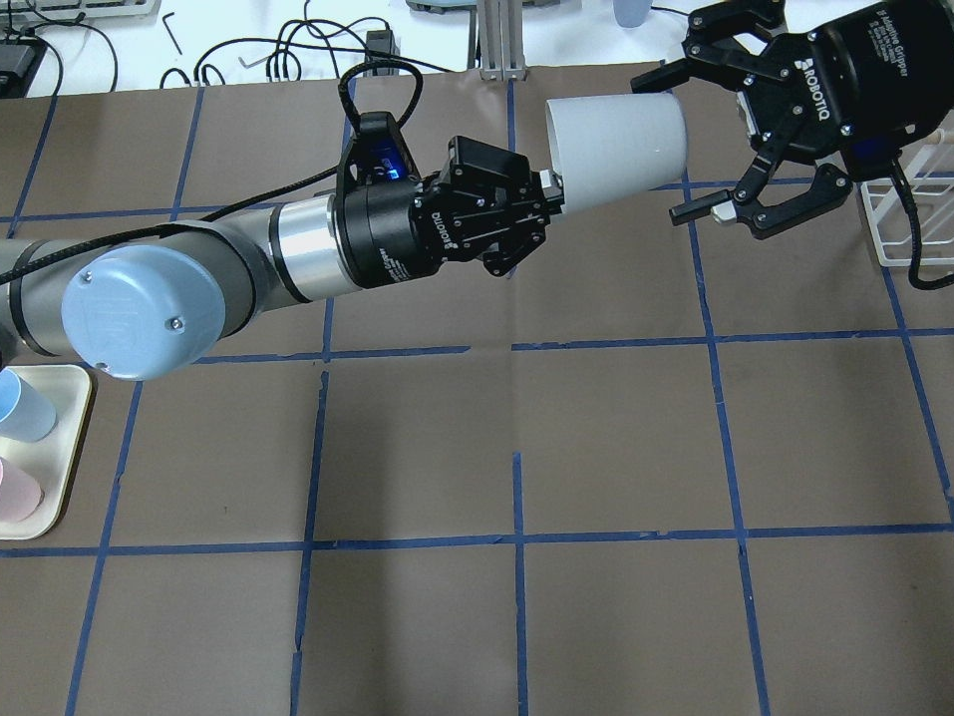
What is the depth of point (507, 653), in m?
0.738
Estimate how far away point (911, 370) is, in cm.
84.1
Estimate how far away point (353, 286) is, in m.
0.516
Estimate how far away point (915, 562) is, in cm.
75.1
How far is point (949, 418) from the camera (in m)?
0.816
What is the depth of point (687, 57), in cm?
44.6
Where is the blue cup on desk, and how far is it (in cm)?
(628, 13), 118.0 cm
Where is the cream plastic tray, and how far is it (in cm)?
(52, 460), 85.1 cm
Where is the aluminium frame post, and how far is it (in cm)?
(500, 22), 97.3 cm
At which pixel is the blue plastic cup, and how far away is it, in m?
(14, 410), 0.806 m
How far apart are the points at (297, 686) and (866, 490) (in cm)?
66.2
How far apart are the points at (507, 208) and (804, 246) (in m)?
0.586
